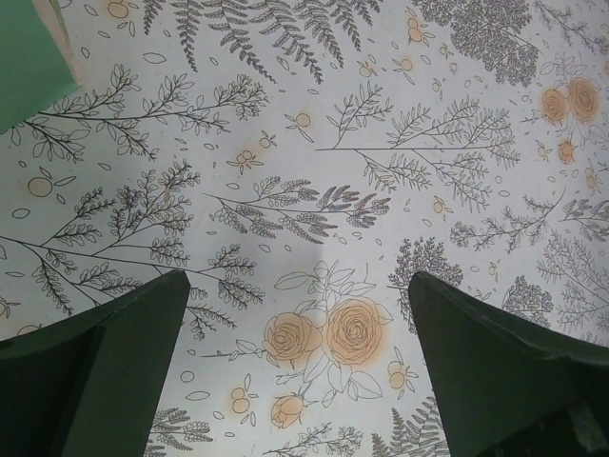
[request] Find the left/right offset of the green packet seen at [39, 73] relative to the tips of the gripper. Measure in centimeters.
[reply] Left by 10.1 cm.
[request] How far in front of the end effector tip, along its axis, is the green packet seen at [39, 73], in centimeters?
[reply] 5.9 cm.
